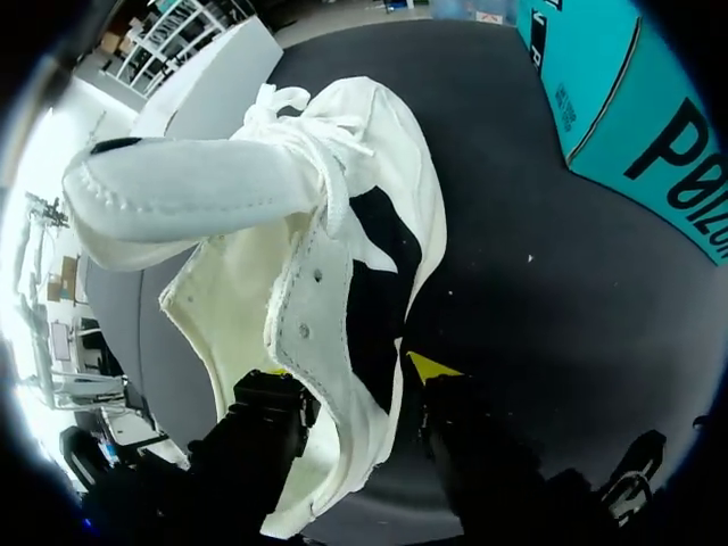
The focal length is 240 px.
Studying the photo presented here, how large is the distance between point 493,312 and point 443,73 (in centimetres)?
22.7

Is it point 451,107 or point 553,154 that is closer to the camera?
point 553,154

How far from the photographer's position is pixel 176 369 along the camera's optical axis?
8.79 inches

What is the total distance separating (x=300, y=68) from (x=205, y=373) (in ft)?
1.310

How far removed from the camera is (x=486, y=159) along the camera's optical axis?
0.499 feet

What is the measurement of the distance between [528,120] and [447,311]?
180 mm

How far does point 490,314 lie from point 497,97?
19.1 cm

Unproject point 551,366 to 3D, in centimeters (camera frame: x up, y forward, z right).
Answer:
(-6.7, 11.8, 12.7)

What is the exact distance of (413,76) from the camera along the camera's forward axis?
0.182 m

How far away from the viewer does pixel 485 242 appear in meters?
0.146

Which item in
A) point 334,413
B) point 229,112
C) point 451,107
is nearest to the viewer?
point 334,413

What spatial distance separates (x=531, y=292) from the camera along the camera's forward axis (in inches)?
5.17

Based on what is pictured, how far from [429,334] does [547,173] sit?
6.02 inches

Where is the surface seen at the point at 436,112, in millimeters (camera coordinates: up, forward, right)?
(134, 169, 60)

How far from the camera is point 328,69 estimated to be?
0.219 metres

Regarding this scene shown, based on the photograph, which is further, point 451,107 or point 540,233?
point 451,107

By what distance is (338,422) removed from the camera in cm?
6.8

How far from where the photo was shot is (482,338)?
0.451ft

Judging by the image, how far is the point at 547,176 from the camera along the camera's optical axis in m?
0.135

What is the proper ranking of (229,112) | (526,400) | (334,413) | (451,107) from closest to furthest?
1. (334,413)
2. (526,400)
3. (451,107)
4. (229,112)

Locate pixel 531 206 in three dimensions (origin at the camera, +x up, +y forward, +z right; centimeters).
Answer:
(4.4, 13.8, 11.8)

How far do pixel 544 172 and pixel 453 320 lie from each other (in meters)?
0.134

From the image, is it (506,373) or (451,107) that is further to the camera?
(451,107)
